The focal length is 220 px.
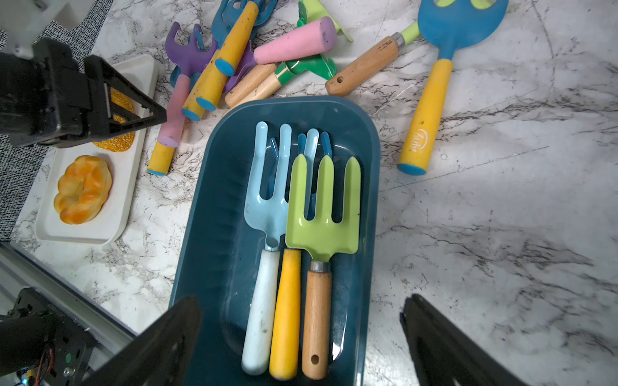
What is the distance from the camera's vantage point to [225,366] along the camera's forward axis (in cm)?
20.2

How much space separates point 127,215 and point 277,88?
290 mm

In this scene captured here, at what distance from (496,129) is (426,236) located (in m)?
0.113

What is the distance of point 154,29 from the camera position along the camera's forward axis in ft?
1.416

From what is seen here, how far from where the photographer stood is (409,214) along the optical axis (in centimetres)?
20.7

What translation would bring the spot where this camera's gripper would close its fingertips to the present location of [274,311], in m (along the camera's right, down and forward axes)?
(-0.025, 0.056, 0.105)

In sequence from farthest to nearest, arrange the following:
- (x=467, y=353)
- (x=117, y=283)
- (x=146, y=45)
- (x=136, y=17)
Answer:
(x=136, y=17) > (x=146, y=45) > (x=117, y=283) > (x=467, y=353)

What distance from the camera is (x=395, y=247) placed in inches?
8.03

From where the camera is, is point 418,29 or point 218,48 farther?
point 218,48

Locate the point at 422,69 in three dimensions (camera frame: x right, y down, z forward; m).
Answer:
(0.132, -0.118, 0.234)

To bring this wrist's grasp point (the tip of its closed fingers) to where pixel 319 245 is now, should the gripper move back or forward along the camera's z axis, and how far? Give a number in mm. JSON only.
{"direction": "forward", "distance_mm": 111}

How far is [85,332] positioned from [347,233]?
1.266ft

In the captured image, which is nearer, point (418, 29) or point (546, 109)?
point (546, 109)

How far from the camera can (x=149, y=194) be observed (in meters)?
0.328

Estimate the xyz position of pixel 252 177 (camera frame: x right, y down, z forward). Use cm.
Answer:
(-4.9, -0.9, 22.1)

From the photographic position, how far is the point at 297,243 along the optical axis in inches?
8.15

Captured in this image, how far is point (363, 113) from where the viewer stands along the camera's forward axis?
6.81 inches

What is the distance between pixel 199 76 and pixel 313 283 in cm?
31.9

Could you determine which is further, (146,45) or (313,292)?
(146,45)

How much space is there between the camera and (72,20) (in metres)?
0.188

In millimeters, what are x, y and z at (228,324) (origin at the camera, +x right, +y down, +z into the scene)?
(-78, 137, 233)

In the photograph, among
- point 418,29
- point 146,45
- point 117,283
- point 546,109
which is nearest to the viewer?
point 546,109

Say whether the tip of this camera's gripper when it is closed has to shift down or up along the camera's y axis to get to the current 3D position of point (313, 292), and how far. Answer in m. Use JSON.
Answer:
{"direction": "down", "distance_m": 0.035}

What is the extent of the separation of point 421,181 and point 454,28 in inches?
5.45

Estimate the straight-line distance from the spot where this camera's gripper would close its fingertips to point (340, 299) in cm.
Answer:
12.5

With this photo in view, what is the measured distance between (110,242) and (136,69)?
29.8cm

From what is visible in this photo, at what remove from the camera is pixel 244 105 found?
213 millimetres
